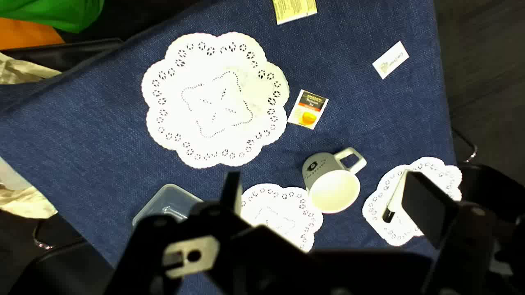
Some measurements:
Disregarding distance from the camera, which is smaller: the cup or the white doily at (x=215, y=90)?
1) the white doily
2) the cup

2

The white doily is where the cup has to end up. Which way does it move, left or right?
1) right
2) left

2

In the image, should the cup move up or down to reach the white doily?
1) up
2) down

1

